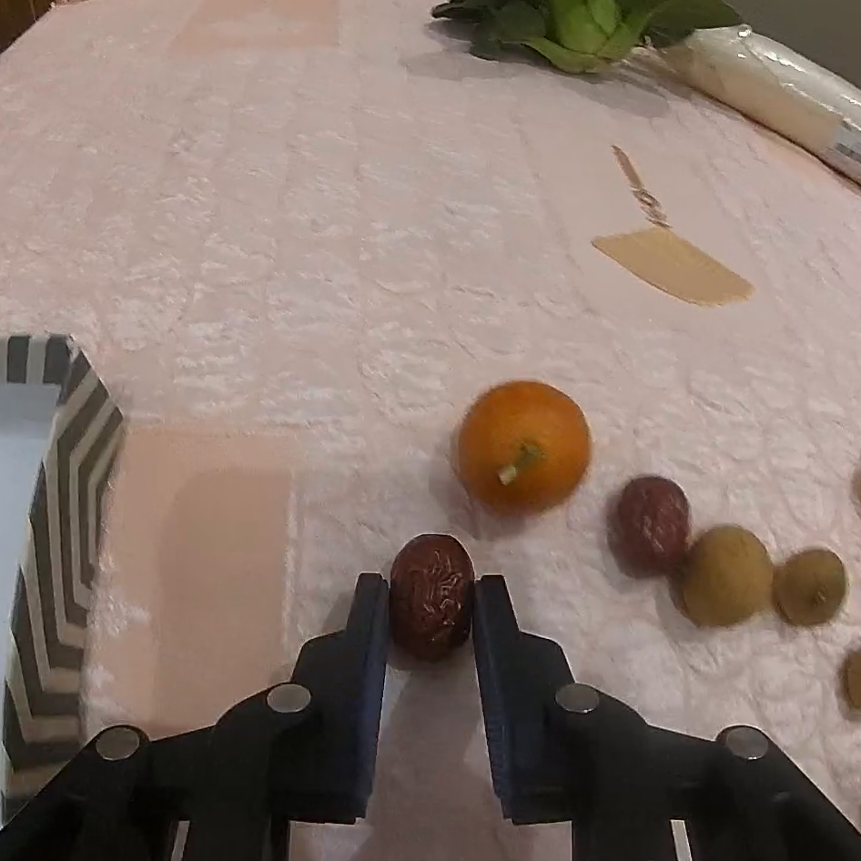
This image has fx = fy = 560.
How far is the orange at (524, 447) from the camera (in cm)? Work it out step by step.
Physical size ≈ 3.1 cm
Edge pixels: (457, 447), (590, 447)
Size in the image = 590 - 457 = 133 px
Distance from the camera = focal length * physical size / size in the image = 560 * 3.1 / 133 = 13.1 cm
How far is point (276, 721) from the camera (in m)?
0.073
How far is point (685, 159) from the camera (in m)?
0.246
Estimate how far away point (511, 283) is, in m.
0.181
